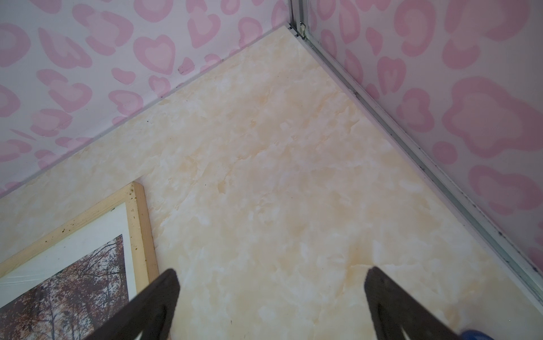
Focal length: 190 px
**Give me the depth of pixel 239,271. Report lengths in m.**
Around 0.248 m.

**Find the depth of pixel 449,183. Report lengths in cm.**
Maybe 27.2 cm.

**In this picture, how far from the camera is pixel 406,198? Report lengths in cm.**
23.3 cm.

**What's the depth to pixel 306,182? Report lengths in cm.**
Roughly 27.0 cm from the viewpoint.

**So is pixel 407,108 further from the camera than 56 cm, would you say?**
no

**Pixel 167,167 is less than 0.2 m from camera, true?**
no

